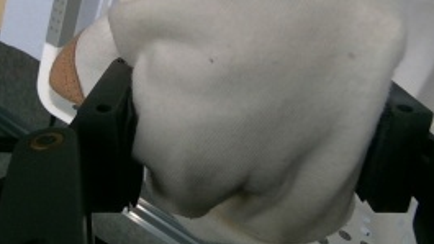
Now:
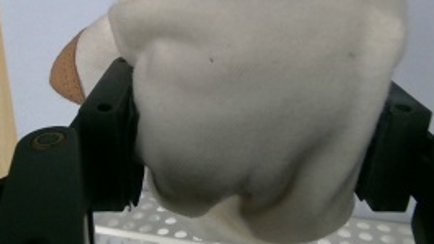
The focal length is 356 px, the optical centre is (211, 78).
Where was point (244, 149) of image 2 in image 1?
moved
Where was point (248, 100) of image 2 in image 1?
moved
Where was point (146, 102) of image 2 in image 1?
moved
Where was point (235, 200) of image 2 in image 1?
moved
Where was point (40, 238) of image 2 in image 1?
on the gripper
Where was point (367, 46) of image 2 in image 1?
moved
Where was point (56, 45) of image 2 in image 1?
out of view
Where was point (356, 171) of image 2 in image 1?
on the gripper
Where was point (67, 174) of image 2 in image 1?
on the gripper
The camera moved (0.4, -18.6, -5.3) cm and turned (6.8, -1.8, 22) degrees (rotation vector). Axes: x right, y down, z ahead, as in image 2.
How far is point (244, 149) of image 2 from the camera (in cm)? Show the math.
In image 1: it moved, so can't triangulate
Estimated depth ≈ 7.5 cm
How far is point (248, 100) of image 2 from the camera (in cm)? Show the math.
In image 1: it moved, so can't triangulate
Estimated depth ≈ 7.2 cm
